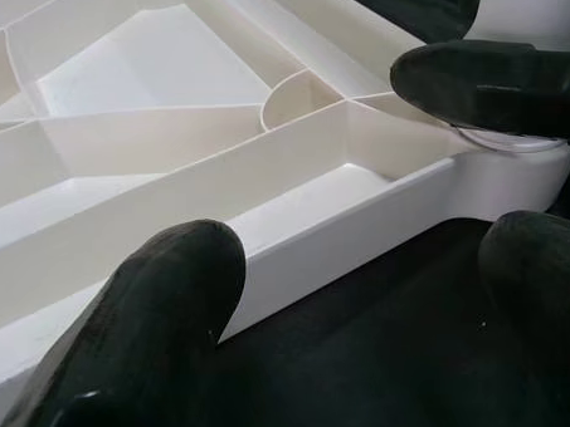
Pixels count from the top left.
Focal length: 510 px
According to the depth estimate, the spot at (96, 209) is 0.179m from the camera.
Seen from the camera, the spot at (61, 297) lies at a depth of 0.194m.
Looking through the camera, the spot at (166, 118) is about 0.222m away.
